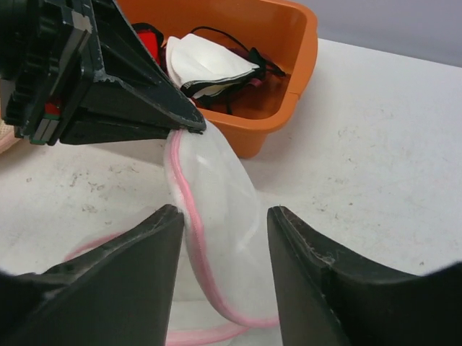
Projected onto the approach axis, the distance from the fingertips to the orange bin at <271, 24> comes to 43.0 cm.
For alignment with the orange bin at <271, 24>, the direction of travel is right.
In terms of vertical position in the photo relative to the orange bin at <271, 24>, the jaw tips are further down.
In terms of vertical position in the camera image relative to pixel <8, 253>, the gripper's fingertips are further up.
